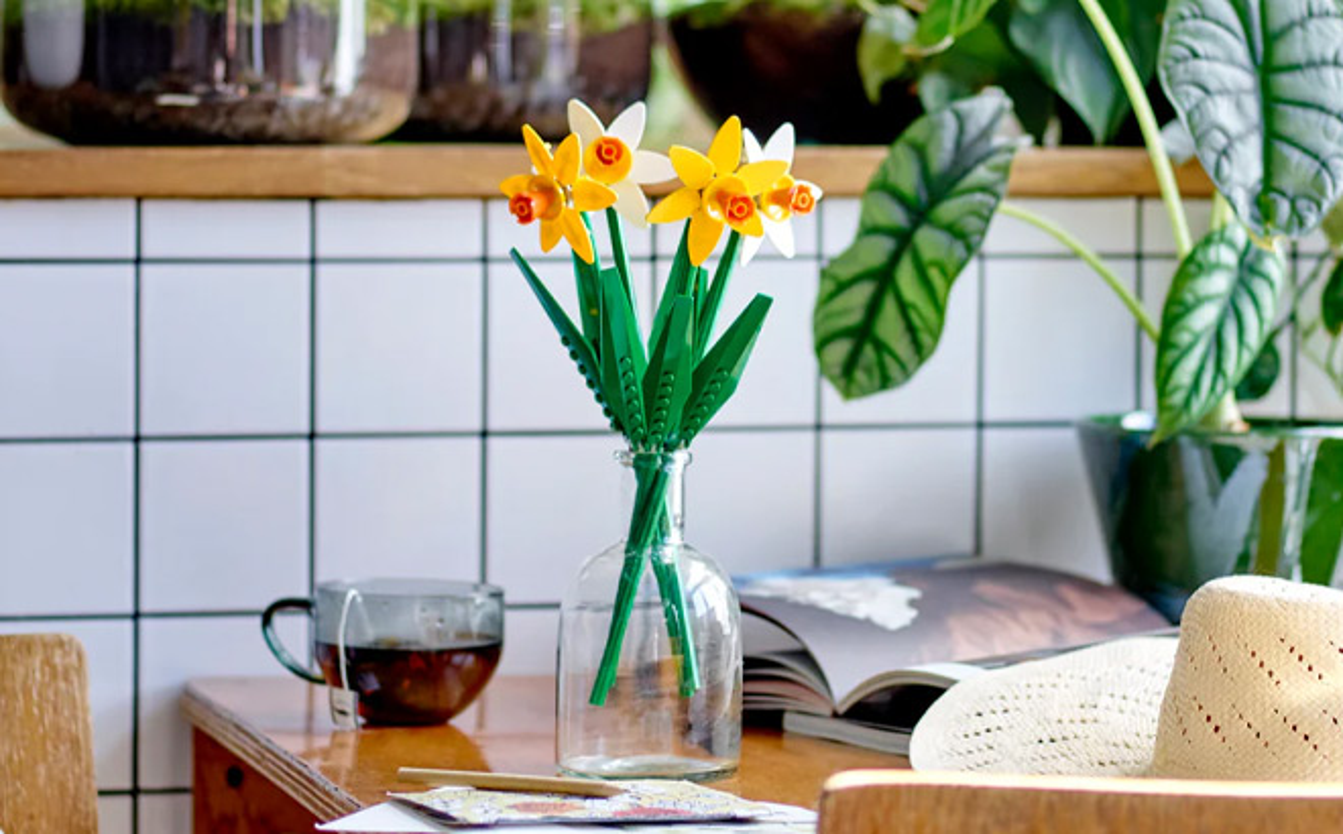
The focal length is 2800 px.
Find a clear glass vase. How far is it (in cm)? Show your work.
Location: (654, 647)
Endpoints: (646, 778), (654, 452)
Size in pixels = sqrt((654 - 646)^2 + (778 - 452)^2) = 326 px
Real size ≈ 15.7 cm
Depth = focal length * real size / size in pixels = 2800 * 15.7 / 326 = 134.8 cm
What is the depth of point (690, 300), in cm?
132.9
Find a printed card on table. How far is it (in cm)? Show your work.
Location: (582, 806)
Endpoints: (391, 798), (766, 806)
Size in pixels = sqrt((766 - 391)^2 + (806 - 798)^2) = 375 px
Real size ≈ 16.5 cm
Depth = focal length * real size / size in pixels = 2800 * 16.5 / 375 = 123.2 cm
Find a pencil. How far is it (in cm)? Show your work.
Location: (509, 782)
Endpoints: (397, 773), (623, 790)
Size in pixels = sqrt((623 - 397)^2 + (790 - 773)^2) = 227 px
Real size ≈ 10.4 cm
Depth = focal length * real size / size in pixels = 2800 * 10.4 / 227 = 128.3 cm
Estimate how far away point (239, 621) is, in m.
1.707
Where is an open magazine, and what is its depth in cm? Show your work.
Location: (908, 635)
Endpoints: (745, 664), (1144, 603)
Size in pixels = sqrt((1144 - 745)^2 + (664 - 603)^2) = 404 px
Real size ≈ 22.1 cm
Depth = focal length * real size / size in pixels = 2800 * 22.1 / 404 = 153.2 cm
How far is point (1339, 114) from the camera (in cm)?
141.9
